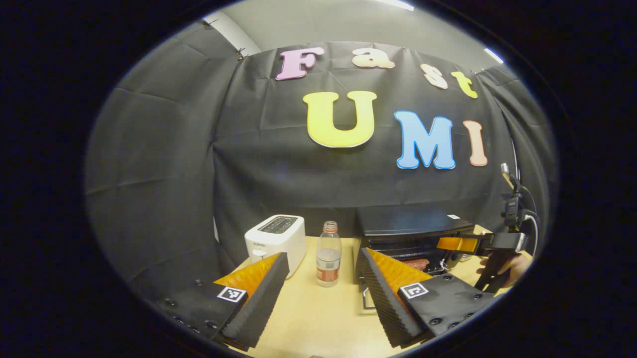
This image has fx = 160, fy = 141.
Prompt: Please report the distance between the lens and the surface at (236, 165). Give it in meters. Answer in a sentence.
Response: From where the picture was taken, the surface at (236, 165) is about 0.713 meters away.

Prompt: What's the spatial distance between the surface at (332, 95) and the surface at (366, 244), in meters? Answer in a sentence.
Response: A string stretched from the surface at (332, 95) to the surface at (366, 244) would measure 0.731 meters.

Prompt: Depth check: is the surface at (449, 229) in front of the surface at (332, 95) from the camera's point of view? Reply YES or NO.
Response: YES

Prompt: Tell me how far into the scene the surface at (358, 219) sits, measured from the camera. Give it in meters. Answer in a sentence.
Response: The surface at (358, 219) lies at roughly 0.463 meters from the camera.

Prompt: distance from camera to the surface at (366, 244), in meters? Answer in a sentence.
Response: In this image, the depth of the surface at (366, 244) is roughly 0.344 meters.

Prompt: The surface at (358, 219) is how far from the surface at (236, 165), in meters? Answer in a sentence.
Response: The real-world distance between the surface at (236, 165) and the surface at (358, 219) is approximately 0.627 meters.

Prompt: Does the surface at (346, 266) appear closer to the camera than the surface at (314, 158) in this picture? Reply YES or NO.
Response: YES

